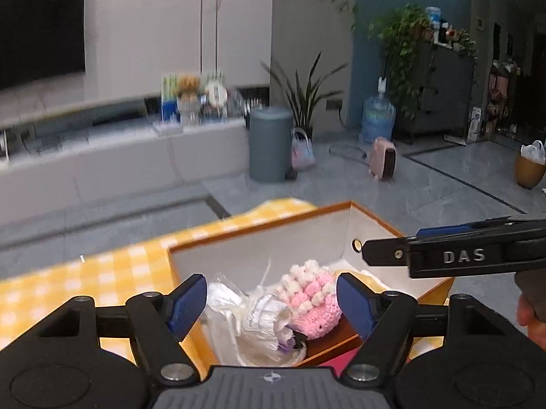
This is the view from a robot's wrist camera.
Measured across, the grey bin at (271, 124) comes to 23 cm.
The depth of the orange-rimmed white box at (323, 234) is 48 cm.
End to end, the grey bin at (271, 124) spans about 42 cm.
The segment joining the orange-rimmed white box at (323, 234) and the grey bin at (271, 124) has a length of 122 cm.
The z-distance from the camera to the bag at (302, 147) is 188 cm.
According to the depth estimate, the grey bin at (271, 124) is 161 cm from the camera.
